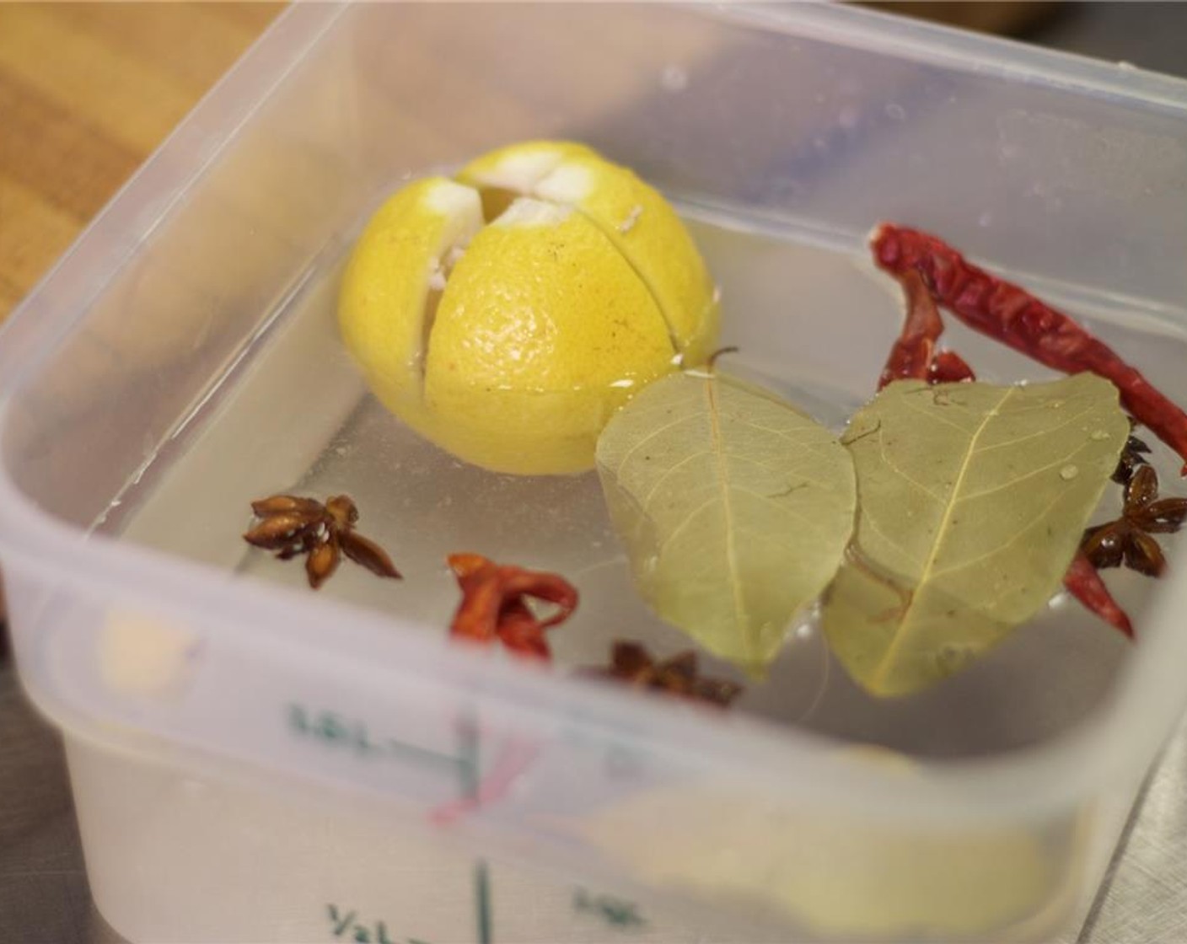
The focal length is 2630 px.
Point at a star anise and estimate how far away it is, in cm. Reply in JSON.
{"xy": [316, 536], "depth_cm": 48.0}
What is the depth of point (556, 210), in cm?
49.8
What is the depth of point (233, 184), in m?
0.513
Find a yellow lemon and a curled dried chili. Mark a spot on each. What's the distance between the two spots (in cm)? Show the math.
Yellow lemon: at (523, 305), depth: about 48.3 cm
Curled dried chili: at (508, 604), depth: about 44.6 cm
Offset in the image plane: about 5.3 cm
Depth offset = 48.3 - 44.6 = 3.7 cm
Straight-line distance = sqrt(offset in the image plane^2 + depth offset^2) = sqrt(5.3^2 + 3.7^2) = 6.5 cm
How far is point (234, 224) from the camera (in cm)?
52.1
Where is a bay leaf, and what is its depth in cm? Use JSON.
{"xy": [964, 517], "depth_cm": 45.6}
